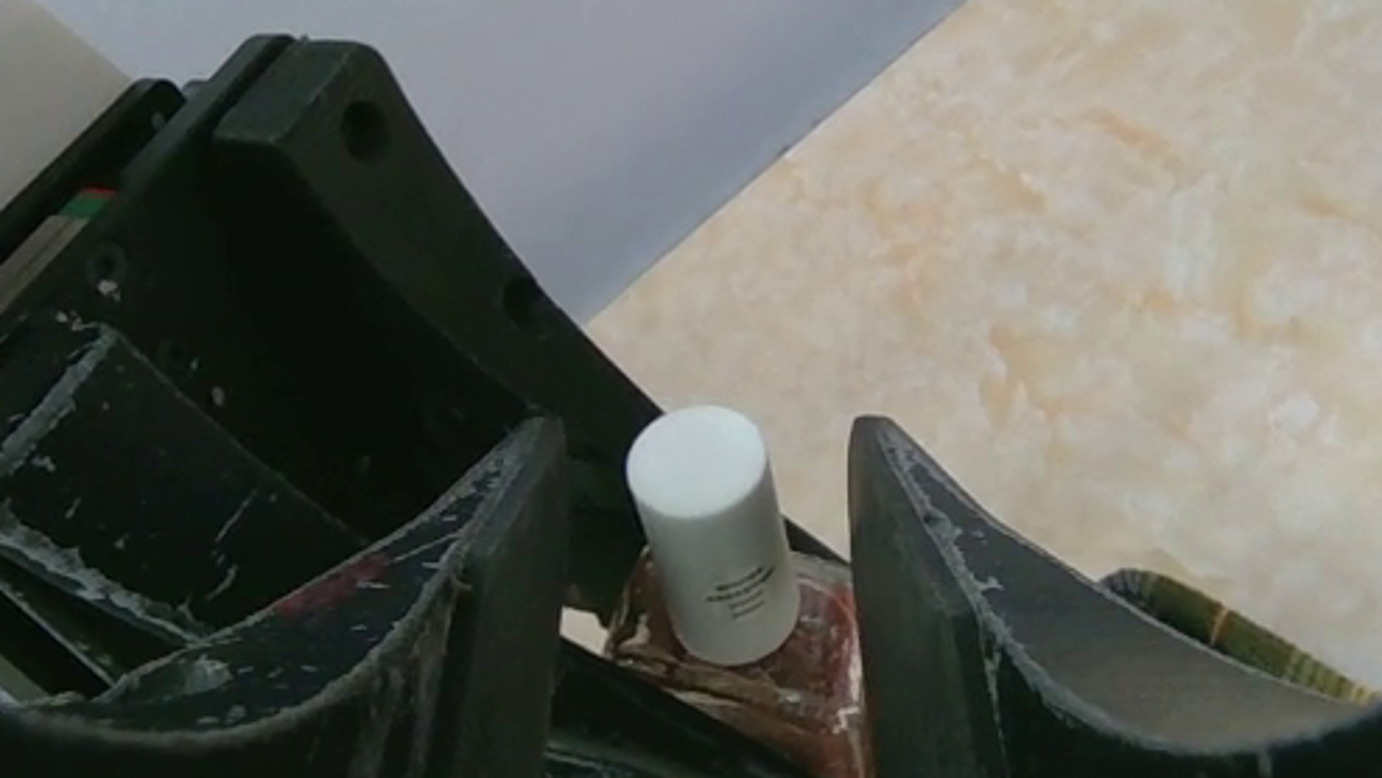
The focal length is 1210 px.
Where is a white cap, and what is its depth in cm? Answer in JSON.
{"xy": [695, 460], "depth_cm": 13.0}
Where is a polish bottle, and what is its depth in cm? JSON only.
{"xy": [737, 614], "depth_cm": 13.9}
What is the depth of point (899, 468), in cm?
11.9
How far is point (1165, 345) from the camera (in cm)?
46.7
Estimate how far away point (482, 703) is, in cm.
9.3
